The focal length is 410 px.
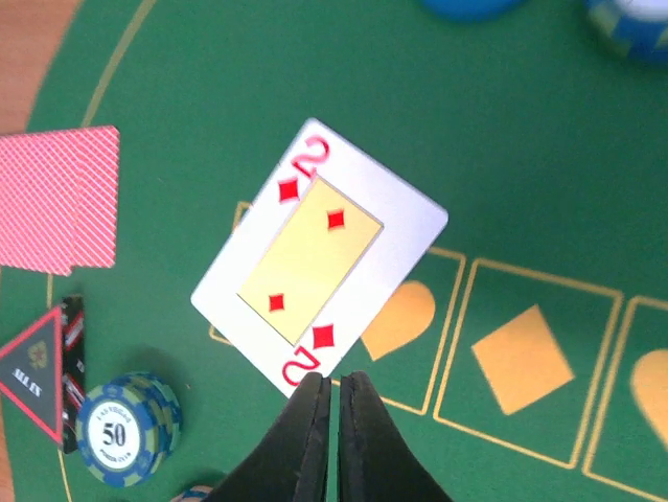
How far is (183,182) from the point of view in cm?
17.1

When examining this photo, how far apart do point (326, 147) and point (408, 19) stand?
0.172ft

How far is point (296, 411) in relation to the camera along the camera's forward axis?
6.8cm

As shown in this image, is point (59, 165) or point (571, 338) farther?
point (59, 165)

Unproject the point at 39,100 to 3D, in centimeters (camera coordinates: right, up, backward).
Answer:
(-14.6, 7.4, -20.0)

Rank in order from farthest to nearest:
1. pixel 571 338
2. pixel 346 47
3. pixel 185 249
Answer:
1. pixel 185 249
2. pixel 346 47
3. pixel 571 338

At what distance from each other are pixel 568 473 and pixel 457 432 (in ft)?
0.11

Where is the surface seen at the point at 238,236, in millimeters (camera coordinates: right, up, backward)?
(-37, 6, -161)

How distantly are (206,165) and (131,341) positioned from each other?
0.08m

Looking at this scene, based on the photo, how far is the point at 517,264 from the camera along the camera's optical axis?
5.08 inches

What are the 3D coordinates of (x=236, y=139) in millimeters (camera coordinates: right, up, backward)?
(-39, 44, -163)

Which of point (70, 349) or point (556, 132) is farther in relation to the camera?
point (70, 349)

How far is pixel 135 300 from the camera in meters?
0.18

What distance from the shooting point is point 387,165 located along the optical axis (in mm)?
143

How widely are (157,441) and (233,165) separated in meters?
0.11

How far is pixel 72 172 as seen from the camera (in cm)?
19.1

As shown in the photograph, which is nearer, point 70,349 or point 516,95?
point 516,95

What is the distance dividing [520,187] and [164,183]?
13.9 cm

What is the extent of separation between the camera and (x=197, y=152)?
169mm

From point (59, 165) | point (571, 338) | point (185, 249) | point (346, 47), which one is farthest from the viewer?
point (59, 165)

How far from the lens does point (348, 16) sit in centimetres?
14.9

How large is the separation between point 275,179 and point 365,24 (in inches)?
2.55

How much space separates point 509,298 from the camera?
130mm
